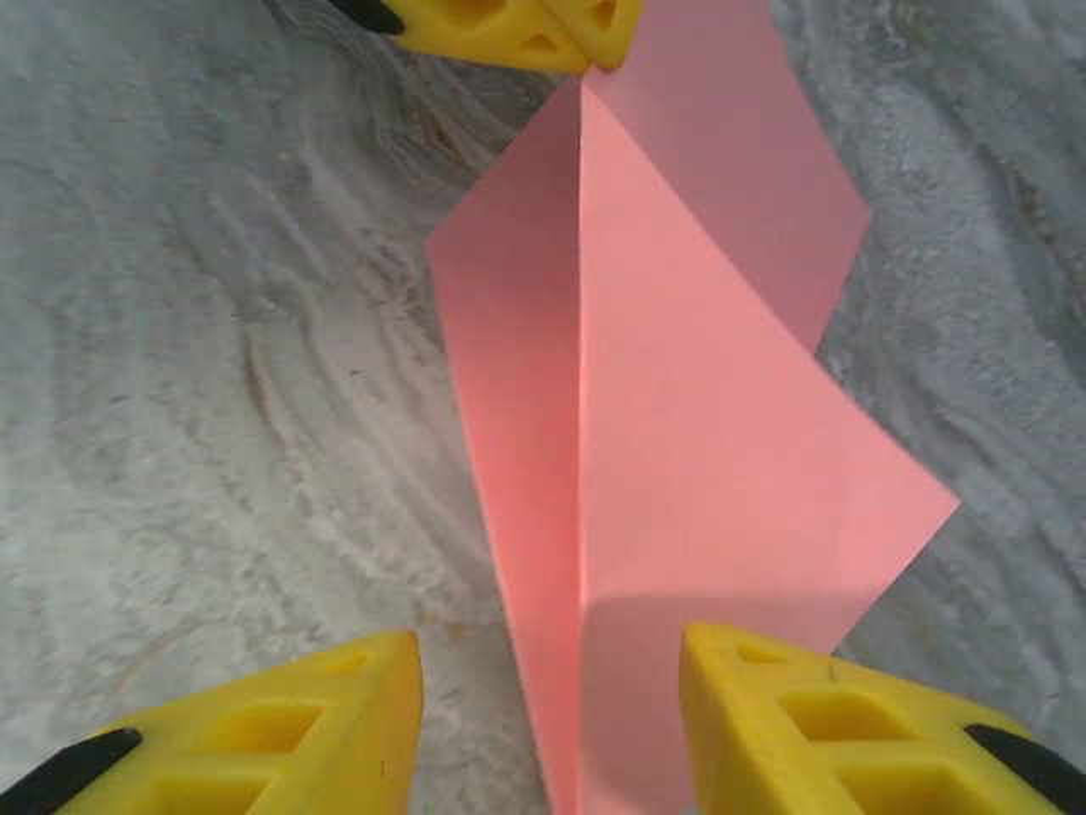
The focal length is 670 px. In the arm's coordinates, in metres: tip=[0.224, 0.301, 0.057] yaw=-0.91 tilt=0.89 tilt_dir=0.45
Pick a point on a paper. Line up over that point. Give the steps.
Paper: at (676, 471)
Spot straight below the gripper: (501, 672)
Error right in the image ≈ 0.024 m
Error up in the image ≈ 0.031 m
Image right, in the arm's axes = (cos(yaw), sin(yaw)) = (cos(-0.91), sin(-0.91)) = (0.614, -0.790)
Image up, in the arm's axes = (-sin(yaw), cos(yaw)) = (0.790, 0.614)
Move = error right * image right + error up * image up = 0.024 * (0.614, -0.790) + 0.031 * (0.790, 0.614) = (0.039, 0.000) m
Target = tip + move = (0.224, 0.301) + (0.039, 0.000) = (0.263, 0.301) m
Length of the move = sqrt(0.039^2 + 0.000^2) = 0.039 m
Lined up already (within 0.02 m)? 0.039 >= 0.02, so no
